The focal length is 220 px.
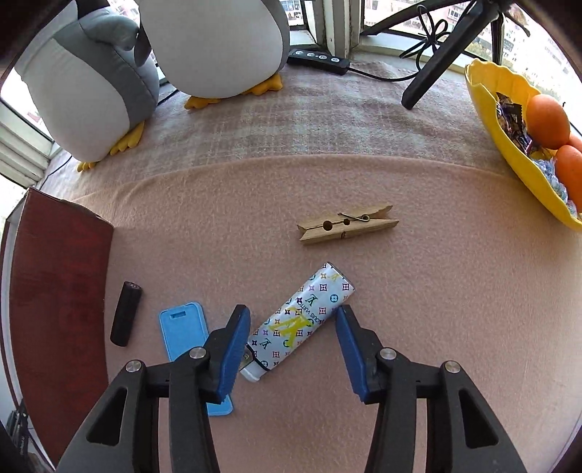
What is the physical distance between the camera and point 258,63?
0.460 ft

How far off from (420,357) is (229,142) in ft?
0.70

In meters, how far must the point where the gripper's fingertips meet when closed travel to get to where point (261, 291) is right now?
0.02

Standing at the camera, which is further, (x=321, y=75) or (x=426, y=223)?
(x=321, y=75)

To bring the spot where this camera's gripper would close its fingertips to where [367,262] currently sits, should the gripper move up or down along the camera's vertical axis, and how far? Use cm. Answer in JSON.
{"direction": "up", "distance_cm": 3.1}

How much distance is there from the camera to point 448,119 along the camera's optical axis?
0.15 m

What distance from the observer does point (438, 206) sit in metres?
0.13

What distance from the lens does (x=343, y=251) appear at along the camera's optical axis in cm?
13.4

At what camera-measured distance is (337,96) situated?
0.16 meters

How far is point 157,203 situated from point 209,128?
0.08 m

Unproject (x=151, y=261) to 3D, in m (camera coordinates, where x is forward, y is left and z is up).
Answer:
(0.151, 0.110, -0.007)

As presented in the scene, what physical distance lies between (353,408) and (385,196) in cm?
13.8

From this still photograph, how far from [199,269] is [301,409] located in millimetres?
114

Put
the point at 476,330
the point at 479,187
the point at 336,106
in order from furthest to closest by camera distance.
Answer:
the point at 336,106 → the point at 479,187 → the point at 476,330

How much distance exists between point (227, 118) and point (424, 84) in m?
0.18

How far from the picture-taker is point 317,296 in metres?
0.12

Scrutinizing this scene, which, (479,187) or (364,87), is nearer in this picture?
(479,187)

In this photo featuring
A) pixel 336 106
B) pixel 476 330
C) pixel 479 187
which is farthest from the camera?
pixel 336 106

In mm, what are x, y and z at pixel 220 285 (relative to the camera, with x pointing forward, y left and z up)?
(139, 46, -21)

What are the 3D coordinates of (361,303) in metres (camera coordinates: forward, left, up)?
(0.125, -0.041, -0.029)

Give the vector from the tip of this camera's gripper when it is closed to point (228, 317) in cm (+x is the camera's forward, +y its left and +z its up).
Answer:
(0.5, 4.1, -0.4)

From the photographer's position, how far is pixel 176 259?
14.8 centimetres

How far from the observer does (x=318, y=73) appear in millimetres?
177

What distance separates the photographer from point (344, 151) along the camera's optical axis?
0.15 meters

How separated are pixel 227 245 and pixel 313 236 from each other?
0.06m

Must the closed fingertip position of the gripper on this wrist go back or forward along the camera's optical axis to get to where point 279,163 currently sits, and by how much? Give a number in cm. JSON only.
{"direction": "forward", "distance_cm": 2.4}

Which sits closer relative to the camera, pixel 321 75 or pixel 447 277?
pixel 447 277
